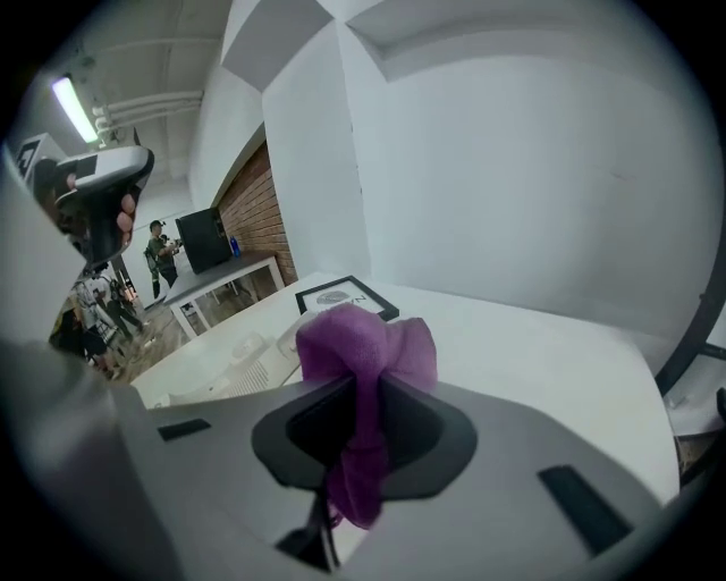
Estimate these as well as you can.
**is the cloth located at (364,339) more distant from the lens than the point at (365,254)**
no

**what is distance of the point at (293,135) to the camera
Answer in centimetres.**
37.8 cm

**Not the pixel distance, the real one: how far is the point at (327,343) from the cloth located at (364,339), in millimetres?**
25 mm

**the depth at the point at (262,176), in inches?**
35.1 in

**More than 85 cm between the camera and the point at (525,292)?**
no

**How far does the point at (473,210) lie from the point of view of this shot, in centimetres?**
37.0 cm

